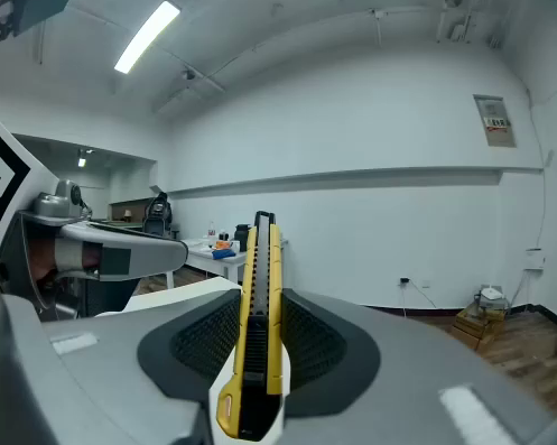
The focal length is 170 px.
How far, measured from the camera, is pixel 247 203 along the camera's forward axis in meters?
2.115

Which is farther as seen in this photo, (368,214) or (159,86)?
(159,86)

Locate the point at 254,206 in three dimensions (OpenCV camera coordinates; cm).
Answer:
(-29.0, -19.3, 206.4)

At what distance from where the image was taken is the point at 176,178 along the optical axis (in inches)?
107.05

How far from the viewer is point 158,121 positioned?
2.654m

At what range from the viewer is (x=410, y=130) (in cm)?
116.4

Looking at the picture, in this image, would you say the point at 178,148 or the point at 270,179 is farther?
the point at 178,148

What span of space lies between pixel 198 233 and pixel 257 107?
2.077 meters

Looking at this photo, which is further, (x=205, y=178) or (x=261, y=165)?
(x=205, y=178)

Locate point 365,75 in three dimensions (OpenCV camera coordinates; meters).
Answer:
(0.899, -1.428, 1.244)

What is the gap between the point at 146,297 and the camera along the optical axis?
47.3cm

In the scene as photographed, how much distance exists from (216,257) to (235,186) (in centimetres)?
128.8

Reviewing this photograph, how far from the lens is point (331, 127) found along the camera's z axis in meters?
1.488

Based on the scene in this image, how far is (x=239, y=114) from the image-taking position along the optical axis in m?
1.975

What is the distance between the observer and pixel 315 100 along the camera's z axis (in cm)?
151.4

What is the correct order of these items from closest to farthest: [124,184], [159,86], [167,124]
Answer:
[159,86], [167,124], [124,184]

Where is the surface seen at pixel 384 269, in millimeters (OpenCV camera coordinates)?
(1012, 455, 1469)

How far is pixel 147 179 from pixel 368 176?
174.56 inches

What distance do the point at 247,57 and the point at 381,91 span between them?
163.5 centimetres

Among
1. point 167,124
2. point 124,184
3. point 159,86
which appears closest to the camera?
point 159,86

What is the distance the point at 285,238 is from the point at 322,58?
210.3cm

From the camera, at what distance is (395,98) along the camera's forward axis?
1171 millimetres

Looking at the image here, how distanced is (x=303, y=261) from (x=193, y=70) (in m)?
2.801
